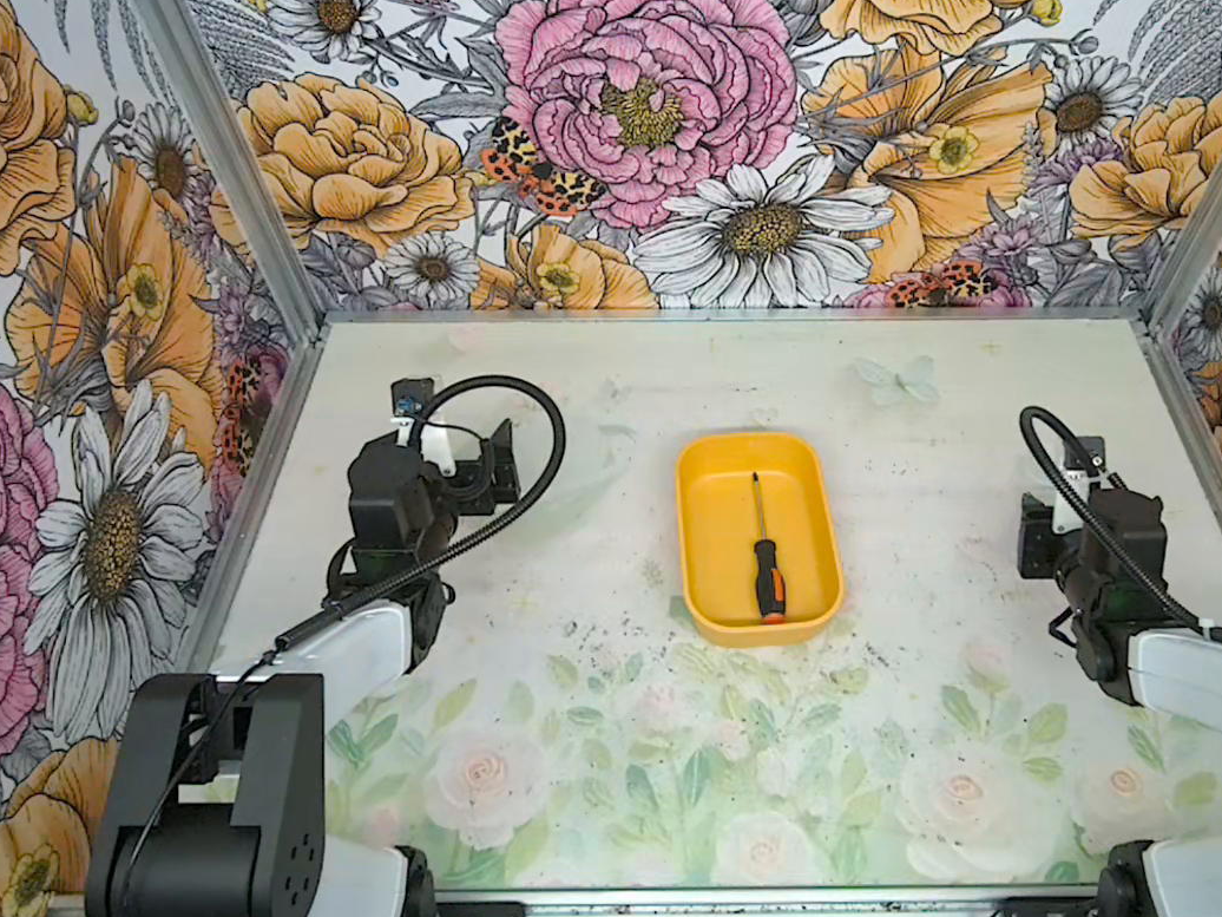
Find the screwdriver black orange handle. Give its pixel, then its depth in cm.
(770, 598), 93.0 cm
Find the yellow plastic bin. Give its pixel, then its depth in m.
(722, 517), 1.044 m
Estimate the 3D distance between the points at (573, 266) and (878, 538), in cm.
54.6
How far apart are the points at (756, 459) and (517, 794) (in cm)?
45.8
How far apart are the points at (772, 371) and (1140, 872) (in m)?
0.690
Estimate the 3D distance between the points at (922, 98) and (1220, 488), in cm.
60.5
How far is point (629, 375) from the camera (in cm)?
118.0
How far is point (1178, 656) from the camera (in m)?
0.624
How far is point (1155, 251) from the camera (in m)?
1.209
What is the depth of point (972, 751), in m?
0.869
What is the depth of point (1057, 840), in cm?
81.9
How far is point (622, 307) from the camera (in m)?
1.272
